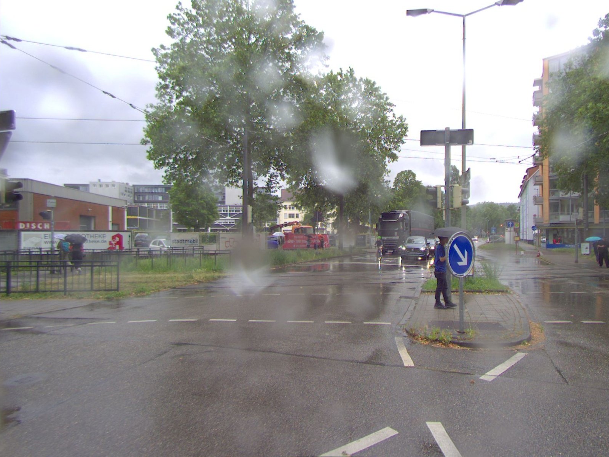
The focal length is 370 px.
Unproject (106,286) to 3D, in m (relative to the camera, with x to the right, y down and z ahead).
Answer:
(-5.75, 1.62, 11.32)

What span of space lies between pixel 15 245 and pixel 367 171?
77.7 ft

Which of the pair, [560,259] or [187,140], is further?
[560,259]

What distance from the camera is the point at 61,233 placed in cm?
1866

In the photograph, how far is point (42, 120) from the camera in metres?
17.5

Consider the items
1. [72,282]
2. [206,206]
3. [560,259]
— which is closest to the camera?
[72,282]

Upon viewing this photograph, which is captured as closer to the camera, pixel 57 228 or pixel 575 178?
pixel 57 228

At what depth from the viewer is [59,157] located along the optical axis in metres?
18.0

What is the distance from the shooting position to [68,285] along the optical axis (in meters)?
12.6

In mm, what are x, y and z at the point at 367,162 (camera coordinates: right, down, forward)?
(5429, -5475, 31834)

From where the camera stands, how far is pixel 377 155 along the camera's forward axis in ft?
99.9

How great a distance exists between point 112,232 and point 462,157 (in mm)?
21790

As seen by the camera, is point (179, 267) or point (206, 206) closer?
point (179, 267)

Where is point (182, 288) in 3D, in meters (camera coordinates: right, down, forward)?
(-4.70, 2.21, 14.84)

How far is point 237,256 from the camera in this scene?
69.2ft

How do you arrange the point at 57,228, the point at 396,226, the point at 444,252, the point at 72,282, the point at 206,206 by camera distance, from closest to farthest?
the point at 444,252, the point at 396,226, the point at 72,282, the point at 57,228, the point at 206,206

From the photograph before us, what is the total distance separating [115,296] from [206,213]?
44.4 meters

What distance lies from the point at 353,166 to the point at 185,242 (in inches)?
555

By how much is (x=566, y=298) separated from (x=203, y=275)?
23.3m

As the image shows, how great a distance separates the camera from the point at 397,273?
584cm

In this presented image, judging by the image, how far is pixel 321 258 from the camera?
91.5 ft

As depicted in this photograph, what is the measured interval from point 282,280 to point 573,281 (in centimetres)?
2108

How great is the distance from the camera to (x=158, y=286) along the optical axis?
1231 cm
